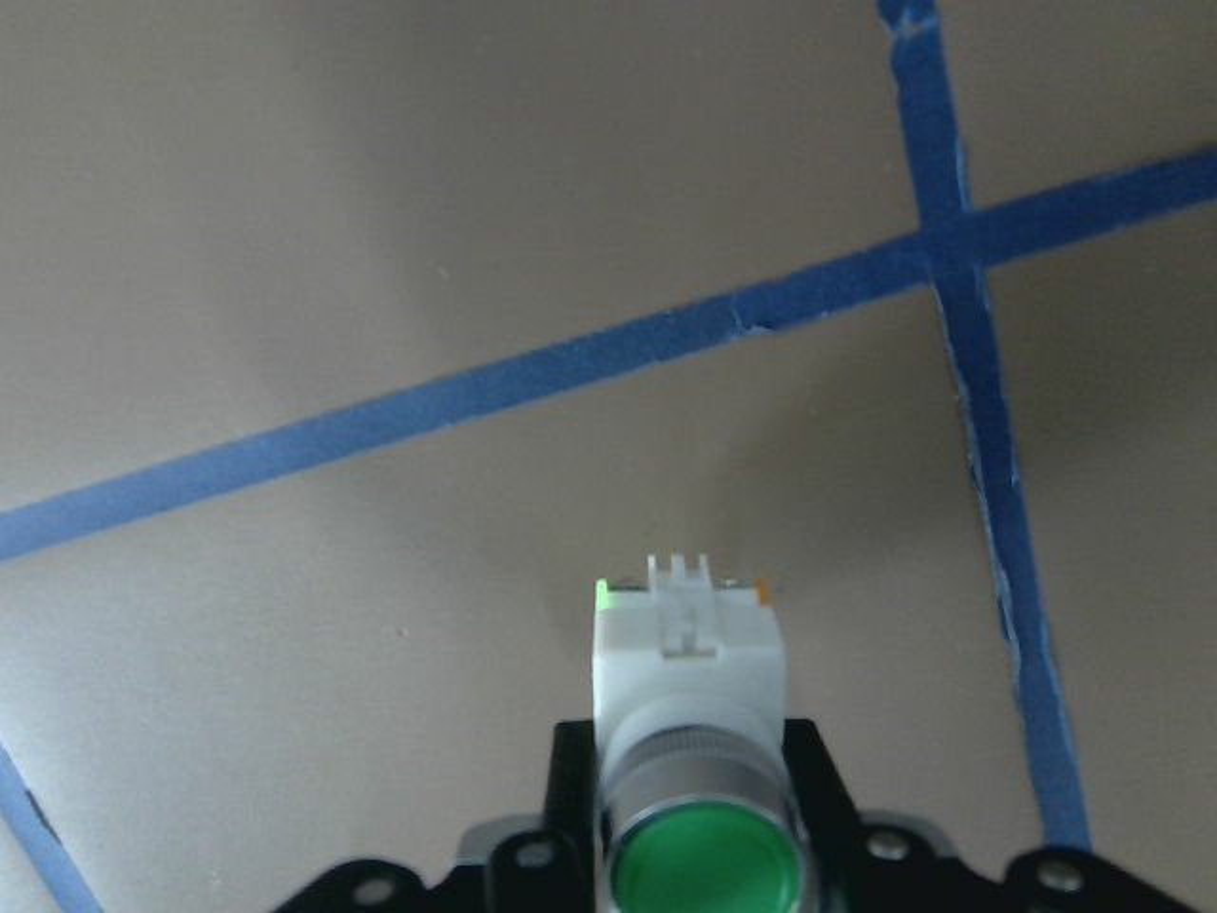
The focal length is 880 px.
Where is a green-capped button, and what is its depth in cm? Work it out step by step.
Pixel: (704, 856)
Edge pixels: (618, 857), (797, 857)
Apparent size = 797 − 618 = 179 px
Real size ≈ 2.4 cm
Distance = focal length × real size ÷ apparent size = 880 × 2.4 ÷ 179 = 11.8 cm
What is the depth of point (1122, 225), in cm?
16.7
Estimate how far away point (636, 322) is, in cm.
17.3
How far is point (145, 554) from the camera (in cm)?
19.0
